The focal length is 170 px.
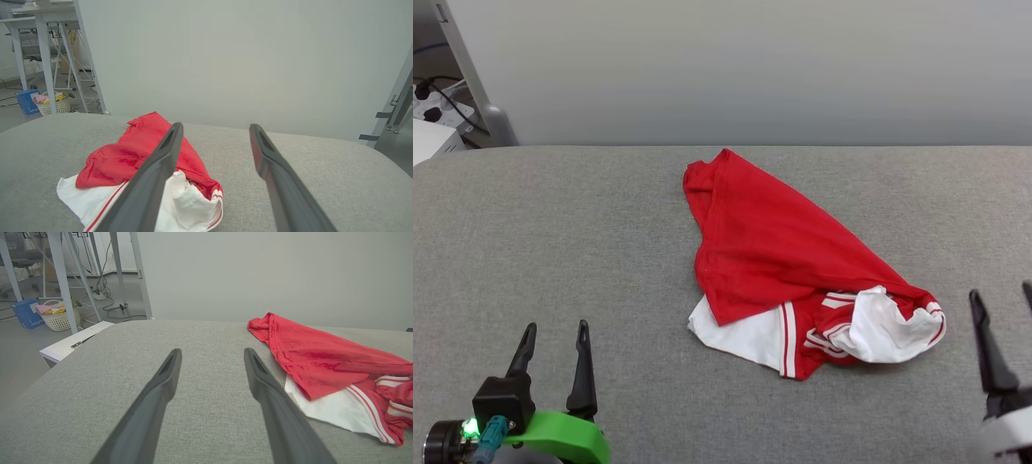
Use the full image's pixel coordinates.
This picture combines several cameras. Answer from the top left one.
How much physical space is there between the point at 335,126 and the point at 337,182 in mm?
391

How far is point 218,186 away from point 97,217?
17.2cm

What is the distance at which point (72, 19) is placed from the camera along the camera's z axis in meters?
0.841

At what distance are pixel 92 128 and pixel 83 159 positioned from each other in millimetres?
146

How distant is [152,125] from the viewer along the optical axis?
420mm

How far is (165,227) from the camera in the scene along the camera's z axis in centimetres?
20.2

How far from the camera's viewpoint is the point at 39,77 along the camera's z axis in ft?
7.489

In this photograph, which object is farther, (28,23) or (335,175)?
(28,23)

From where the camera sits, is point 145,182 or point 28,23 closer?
point 145,182

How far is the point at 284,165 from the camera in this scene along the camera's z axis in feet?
0.244

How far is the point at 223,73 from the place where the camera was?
0.624 metres

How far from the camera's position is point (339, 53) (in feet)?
1.636

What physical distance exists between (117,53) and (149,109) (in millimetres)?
274

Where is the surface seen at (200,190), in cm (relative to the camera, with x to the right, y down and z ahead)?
(-0.8, 10.4, 23.6)

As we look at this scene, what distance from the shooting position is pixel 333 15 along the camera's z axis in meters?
0.462

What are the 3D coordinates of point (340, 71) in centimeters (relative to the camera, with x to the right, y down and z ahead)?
(42.9, -14.4, 51.8)

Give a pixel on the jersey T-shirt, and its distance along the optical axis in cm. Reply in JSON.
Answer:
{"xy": [122, 157], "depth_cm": 31.6}

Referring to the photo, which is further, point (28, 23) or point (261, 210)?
point (28, 23)
